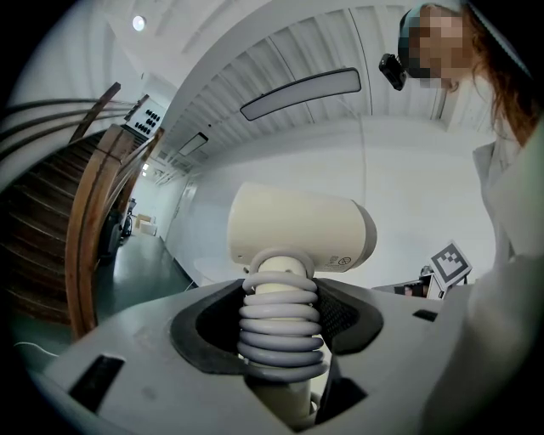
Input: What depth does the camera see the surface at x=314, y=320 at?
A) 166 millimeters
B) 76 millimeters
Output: B
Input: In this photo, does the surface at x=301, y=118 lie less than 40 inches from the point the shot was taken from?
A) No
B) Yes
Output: A
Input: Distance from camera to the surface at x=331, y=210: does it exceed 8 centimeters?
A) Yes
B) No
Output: A
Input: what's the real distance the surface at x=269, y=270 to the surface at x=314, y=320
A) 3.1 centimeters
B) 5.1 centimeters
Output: B
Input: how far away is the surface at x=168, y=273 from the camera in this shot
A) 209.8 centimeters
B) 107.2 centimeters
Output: A
